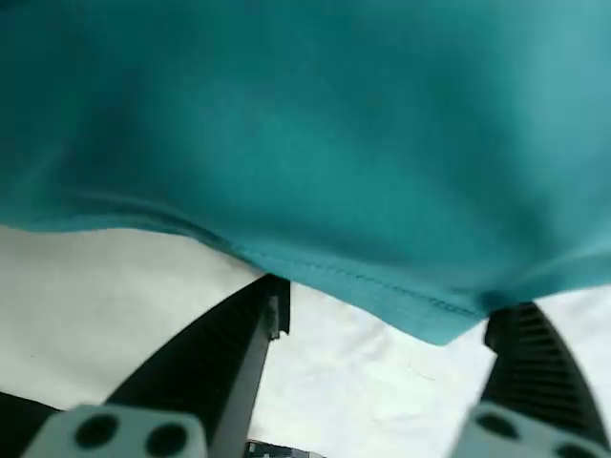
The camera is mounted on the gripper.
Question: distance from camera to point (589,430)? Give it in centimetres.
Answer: roughly 7.6 centimetres

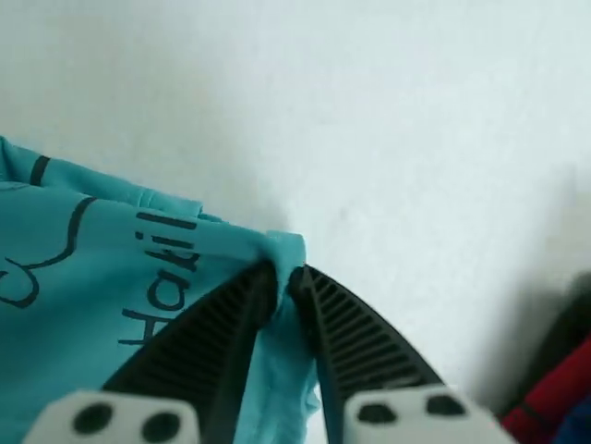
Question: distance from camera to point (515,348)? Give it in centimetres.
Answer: roughly 19.5 centimetres

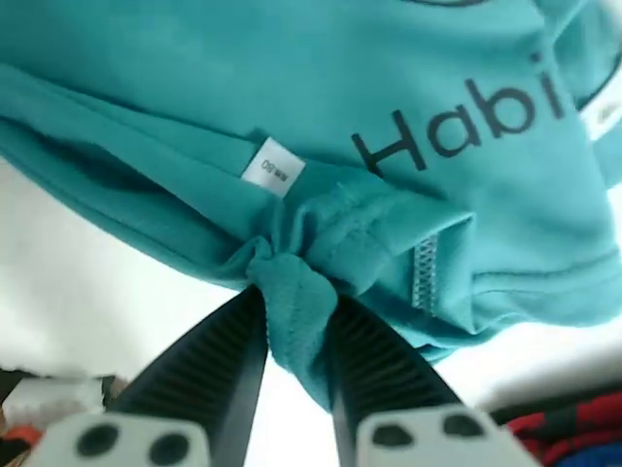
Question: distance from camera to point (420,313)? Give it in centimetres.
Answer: roughly 14.7 centimetres

